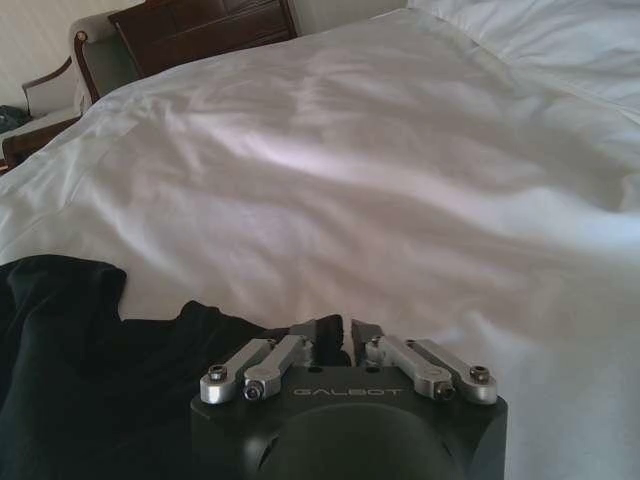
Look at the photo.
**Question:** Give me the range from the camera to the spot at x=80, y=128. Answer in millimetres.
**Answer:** 1082

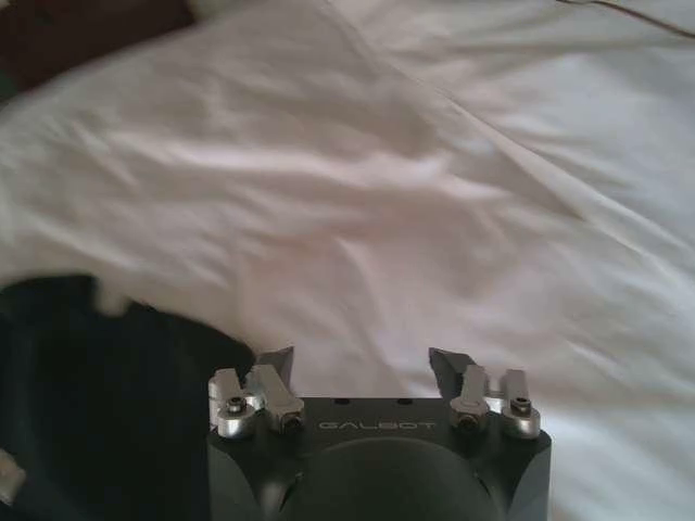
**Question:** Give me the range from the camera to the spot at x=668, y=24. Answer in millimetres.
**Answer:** 381

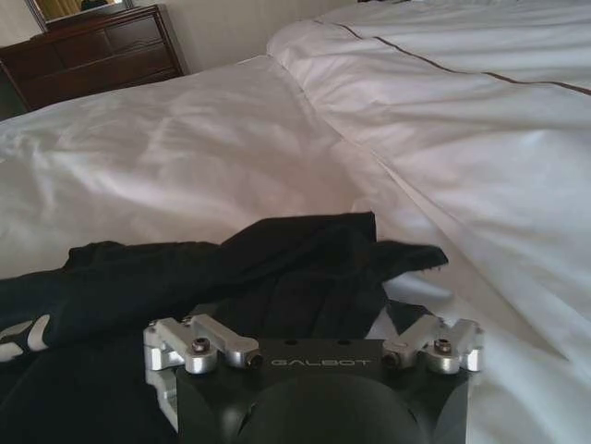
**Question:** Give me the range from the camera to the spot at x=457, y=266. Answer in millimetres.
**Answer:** 271

